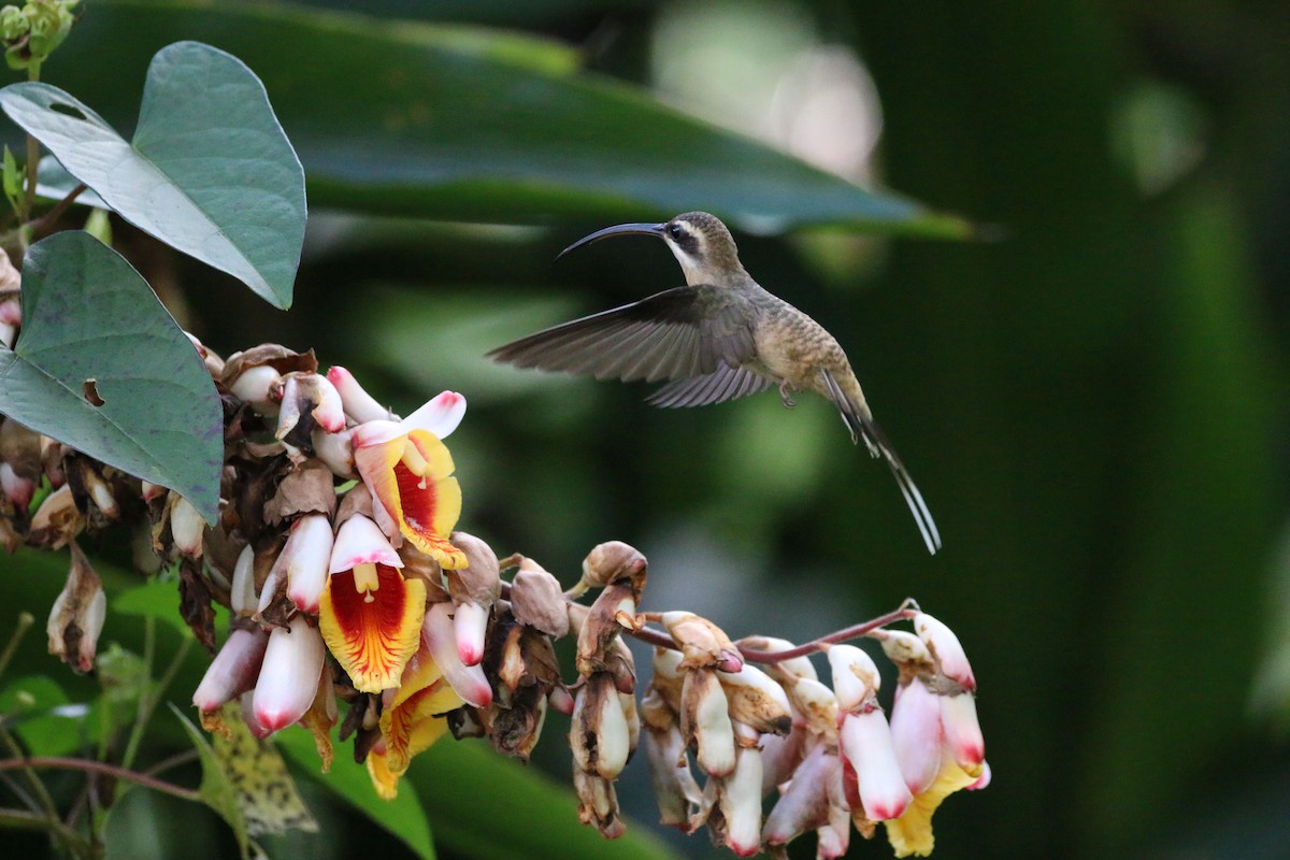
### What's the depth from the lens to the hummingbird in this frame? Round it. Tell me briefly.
Maybe 72cm.

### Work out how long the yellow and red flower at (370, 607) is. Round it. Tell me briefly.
I'd guess 5cm.

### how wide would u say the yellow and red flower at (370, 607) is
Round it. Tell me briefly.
I'd estimate 3cm.

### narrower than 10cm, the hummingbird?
yep

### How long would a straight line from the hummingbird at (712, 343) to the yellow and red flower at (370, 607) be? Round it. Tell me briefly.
It comes to 17cm.

